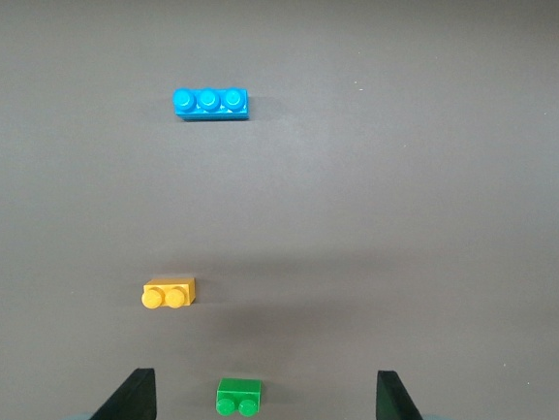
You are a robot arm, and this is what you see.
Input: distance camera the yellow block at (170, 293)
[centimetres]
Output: 50.5 cm from the camera.
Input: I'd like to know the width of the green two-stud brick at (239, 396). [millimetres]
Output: Around 65 mm, I'd say.
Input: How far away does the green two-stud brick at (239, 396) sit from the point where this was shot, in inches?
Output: About 21.6 in.
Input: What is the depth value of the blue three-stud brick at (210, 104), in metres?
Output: Looks like 0.480 m.
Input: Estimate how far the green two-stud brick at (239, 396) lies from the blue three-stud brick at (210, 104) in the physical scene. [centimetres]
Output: Just about 41.0 cm.
